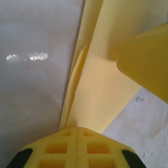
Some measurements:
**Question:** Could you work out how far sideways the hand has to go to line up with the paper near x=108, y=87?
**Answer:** right by 2.2 centimeters

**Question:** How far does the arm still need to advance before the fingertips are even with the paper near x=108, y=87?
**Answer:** about 2.1 centimeters

